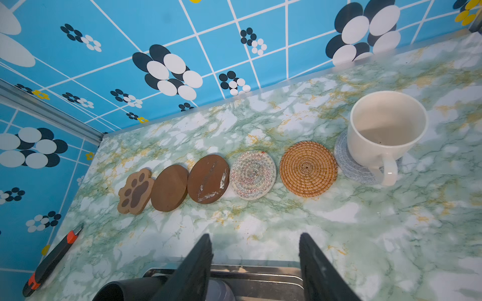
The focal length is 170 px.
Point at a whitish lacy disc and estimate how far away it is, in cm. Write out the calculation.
Position in the image: (253, 169)
Edges: (253, 150), (253, 199)
Apparent span = 199 - 150 = 49 px
Real span ≈ 10.1 cm
Distance from the camera = focal length · real span / apparent span = 170 · 10.1 / 49 = 35.0 cm
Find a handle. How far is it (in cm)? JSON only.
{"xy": [387, 178], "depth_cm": 20.3}
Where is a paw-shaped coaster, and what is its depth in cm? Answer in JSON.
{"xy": [134, 193], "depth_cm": 45.1}
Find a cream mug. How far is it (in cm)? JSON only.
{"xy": [389, 118], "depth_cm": 25.8}
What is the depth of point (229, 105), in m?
0.489
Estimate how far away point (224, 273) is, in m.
0.291
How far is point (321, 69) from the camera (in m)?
0.459
